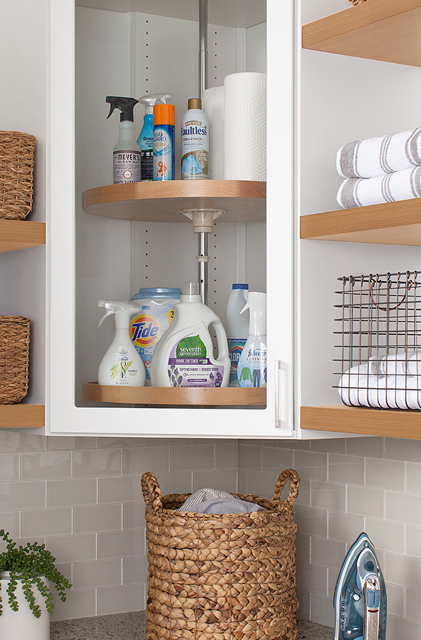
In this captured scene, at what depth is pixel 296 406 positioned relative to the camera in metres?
1.69

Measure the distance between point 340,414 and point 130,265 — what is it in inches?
20.6

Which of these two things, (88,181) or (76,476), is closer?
(88,181)

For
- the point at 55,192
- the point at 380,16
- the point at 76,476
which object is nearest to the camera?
the point at 380,16

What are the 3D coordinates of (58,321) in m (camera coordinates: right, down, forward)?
(-0.30, 0.00, 1.79)

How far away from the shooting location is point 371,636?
1708mm

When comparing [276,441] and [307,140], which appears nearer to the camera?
[307,140]

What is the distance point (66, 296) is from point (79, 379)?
164 millimetres

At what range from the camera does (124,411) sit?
1.76 metres

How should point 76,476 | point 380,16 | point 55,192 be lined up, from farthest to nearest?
point 76,476 > point 55,192 > point 380,16

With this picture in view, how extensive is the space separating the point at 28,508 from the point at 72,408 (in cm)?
40

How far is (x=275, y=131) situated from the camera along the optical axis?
1.69 meters

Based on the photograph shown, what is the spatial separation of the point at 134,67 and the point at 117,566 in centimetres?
114

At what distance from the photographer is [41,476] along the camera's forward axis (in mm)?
2077

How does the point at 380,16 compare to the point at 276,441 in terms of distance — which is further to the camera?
the point at 276,441

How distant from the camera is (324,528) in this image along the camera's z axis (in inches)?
81.0

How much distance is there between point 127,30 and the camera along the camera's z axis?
5.96 feet

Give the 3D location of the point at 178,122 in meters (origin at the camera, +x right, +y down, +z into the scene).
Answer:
(-0.06, -0.39, 1.82)

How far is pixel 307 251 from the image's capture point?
66.3 inches

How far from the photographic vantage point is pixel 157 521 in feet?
6.01

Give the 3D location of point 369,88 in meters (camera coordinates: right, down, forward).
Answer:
(0.31, -0.45, 1.76)

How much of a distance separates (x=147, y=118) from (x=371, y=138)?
0.45 metres

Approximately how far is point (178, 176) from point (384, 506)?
80 cm
